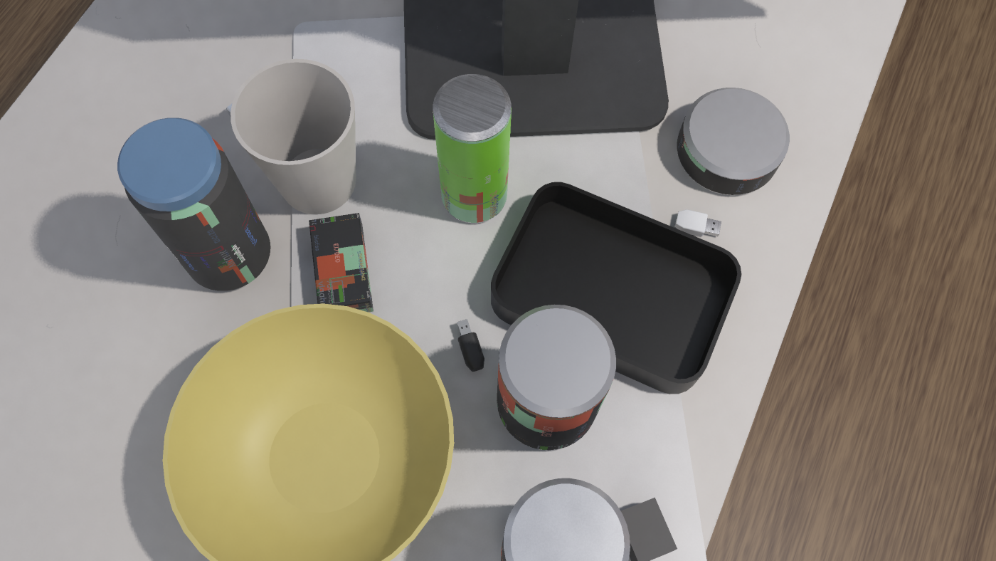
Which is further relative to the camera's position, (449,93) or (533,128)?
(533,128)

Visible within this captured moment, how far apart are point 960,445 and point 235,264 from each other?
1.13 m

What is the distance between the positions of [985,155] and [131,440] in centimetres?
142.6

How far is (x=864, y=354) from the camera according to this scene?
54.22 inches

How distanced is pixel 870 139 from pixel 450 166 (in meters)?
1.12

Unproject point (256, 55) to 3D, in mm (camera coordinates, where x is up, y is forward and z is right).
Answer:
(194, 776, -209)

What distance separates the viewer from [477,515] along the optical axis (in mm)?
632

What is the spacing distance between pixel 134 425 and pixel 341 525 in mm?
172

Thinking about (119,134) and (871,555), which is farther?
(871,555)

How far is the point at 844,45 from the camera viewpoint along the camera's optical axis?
78.8 centimetres

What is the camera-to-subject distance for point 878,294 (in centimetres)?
141.5

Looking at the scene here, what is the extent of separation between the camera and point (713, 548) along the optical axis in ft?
4.16

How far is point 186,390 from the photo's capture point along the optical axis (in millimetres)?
599

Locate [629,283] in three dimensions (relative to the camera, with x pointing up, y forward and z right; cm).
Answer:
(-0.2, 69.6, 10.2)

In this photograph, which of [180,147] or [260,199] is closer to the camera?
[180,147]

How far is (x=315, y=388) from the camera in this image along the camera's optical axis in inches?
25.88

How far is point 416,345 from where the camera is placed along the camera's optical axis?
0.61 m
